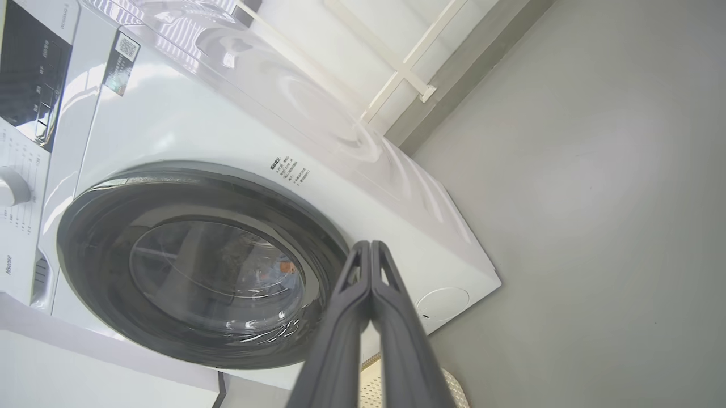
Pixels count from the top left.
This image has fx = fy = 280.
Please report the distance between the lens and the point at <262, 82>. Reply in plain English.
From the viewpoint of this photo, the point at <262, 82> is 16.2 inches away.
Who's farther from the camera here, the point at <161, 29> or the point at <177, 212>? Reply in plain English.
Seen from the camera, of the point at <161, 29> and the point at <177, 212> the further one is the point at <177, 212>.
What distance is the point at <459, 132> from the camera at? Reply in plain English.
The point at <459, 132> sits 38.0 inches from the camera.
Which has the lower depth value, the point at <53, 72> or the point at <419, 116>? Reply in plain English.
Of the point at <53, 72> and the point at <419, 116>, the camera is closer to the point at <53, 72>.
Is distance camera to the point at <96, 132> smaller than 6 inches?
No.
